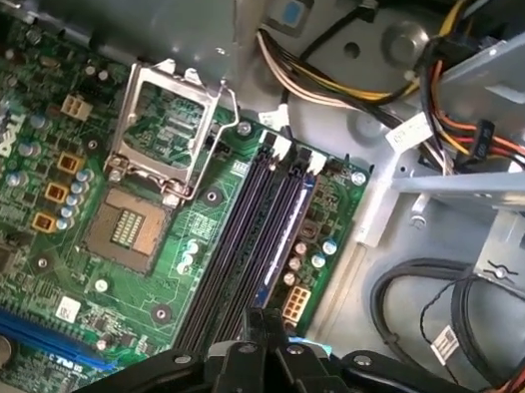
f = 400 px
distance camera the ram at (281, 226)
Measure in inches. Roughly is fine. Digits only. 9
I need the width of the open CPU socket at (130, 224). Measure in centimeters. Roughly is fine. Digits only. 4
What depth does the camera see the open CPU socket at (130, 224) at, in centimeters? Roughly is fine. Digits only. 23
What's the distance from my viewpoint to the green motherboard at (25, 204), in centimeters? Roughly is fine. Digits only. 23
